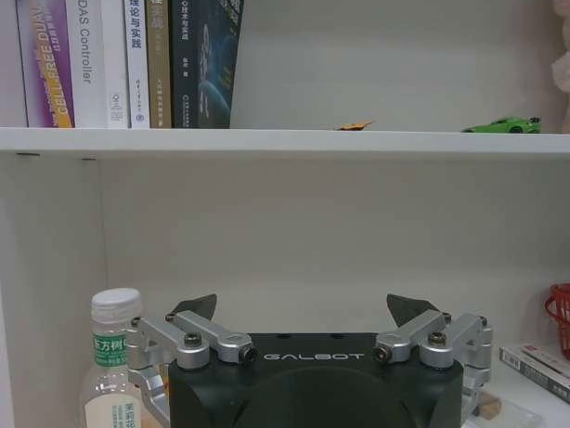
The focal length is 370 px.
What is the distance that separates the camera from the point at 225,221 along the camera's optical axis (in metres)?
0.56

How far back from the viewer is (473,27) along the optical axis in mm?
569

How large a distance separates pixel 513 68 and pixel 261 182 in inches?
17.47

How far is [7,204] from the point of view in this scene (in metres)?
0.31

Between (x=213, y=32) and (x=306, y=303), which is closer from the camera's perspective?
(x=213, y=32)

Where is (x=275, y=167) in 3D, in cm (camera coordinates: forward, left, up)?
(56.0, 1.5, 7.1)

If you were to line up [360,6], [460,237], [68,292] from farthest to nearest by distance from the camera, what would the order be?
[460,237], [360,6], [68,292]

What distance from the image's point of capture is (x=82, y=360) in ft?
1.47

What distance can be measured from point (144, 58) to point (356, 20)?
1.123ft

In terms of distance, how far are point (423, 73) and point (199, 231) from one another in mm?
424

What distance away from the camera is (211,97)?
0.43 metres

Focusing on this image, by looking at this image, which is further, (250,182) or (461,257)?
(461,257)

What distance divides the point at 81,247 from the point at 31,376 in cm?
16.1

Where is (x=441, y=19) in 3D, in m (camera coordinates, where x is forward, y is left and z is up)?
(0.561, -0.240, 0.299)

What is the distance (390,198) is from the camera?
1.934 ft

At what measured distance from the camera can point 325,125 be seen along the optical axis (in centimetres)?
55.9

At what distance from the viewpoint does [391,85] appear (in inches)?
22.20

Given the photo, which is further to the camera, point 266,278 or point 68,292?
point 266,278

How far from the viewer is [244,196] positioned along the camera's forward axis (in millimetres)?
559

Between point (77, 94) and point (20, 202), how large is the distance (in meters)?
0.11

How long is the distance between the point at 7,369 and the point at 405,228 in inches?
21.00

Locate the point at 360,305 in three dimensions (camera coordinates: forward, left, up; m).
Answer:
(0.604, -0.125, -0.153)

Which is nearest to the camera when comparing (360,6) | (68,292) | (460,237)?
(68,292)
